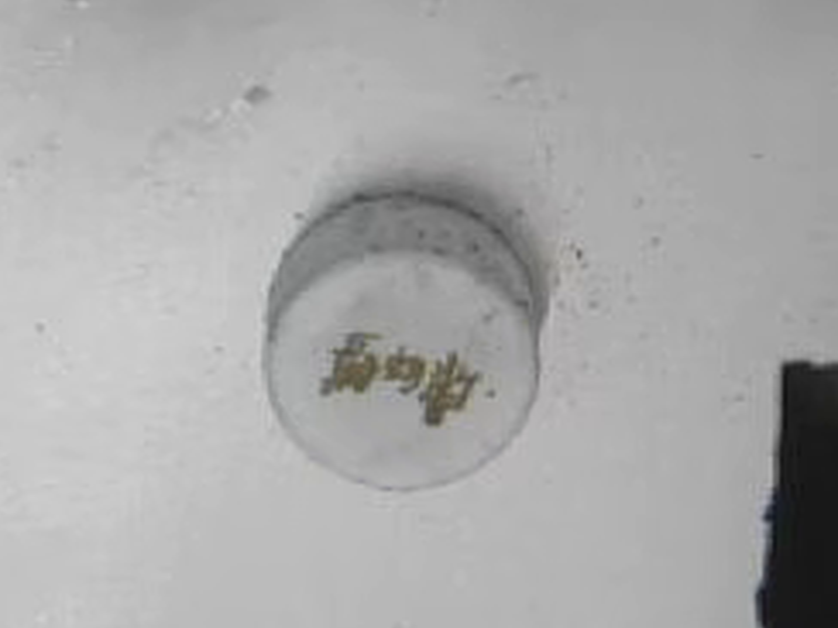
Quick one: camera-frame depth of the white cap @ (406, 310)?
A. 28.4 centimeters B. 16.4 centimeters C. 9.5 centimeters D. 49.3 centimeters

B

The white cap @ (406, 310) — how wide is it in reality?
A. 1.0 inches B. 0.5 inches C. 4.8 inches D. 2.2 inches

A

